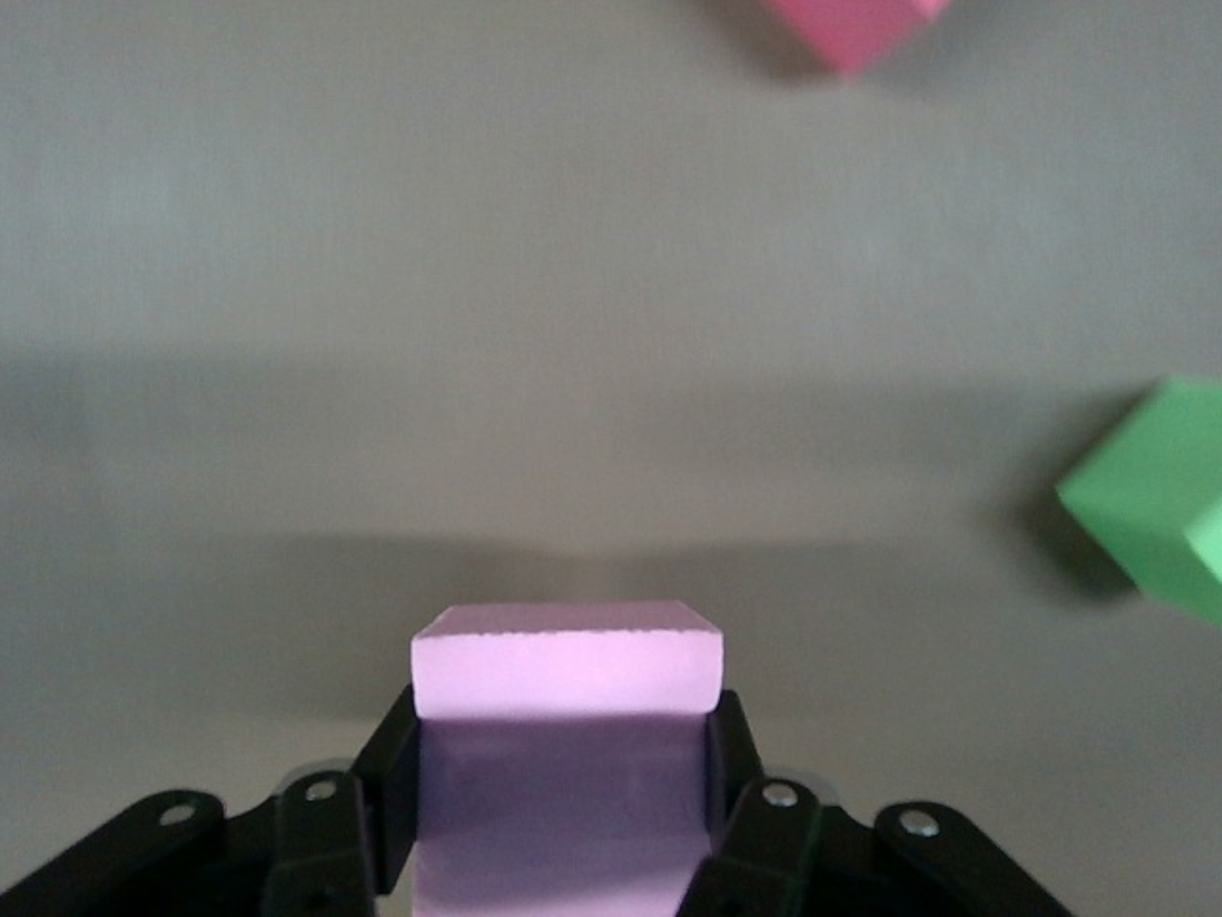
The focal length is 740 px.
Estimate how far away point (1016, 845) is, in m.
0.304
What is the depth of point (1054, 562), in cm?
28.0
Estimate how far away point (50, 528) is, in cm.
24.7
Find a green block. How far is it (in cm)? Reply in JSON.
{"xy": [1142, 491], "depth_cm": 24.2}
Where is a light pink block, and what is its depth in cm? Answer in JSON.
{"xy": [562, 711], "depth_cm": 13.6}
